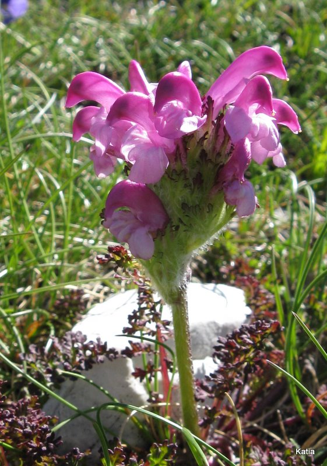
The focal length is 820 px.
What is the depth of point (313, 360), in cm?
29.5
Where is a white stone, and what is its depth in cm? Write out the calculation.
Pixel: (118, 372)
Edge pixels: (60, 419), (231, 286)
Apparent size = √((231 − 60)² + (419 − 286)²) = 217 px
Real size ≈ 7.4 cm
Depth = focal length × real size ÷ apparent size = 820 × 7.4 ÷ 217 = 28.0 cm
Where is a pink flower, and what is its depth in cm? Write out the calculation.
Pixel: (173, 119)
Edge pixels: (92, 159), (288, 105)
Apparent size = √((288 − 92)² + (159 − 105)²) = 203 px
Real size ≈ 5.2 cm
Depth = focal length × real size ÷ apparent size = 820 × 5.2 ÷ 203 = 21.0 cm
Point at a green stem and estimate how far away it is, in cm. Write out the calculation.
Pixel: (185, 360)
Edge pixels: (179, 288), (192, 432)
Apparent size = √((192 − 179)² + (432 − 288)²) = 145 px
Real size ≈ 4.1 cm
Depth = focal length × real size ÷ apparent size = 820 × 4.1 ÷ 145 = 23.2 cm
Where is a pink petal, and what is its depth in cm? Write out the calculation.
Pixel: (244, 74)
Edge pixels: (211, 97), (277, 52)
Apparent size = √((277 − 211)² + (97 − 52)²) = 80 px
Real size ≈ 2.1 cm
Depth = focal length × real size ÷ apparent size = 820 × 2.1 ÷ 80 = 21.5 cm
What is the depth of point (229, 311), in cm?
28.9
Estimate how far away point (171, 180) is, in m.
0.21
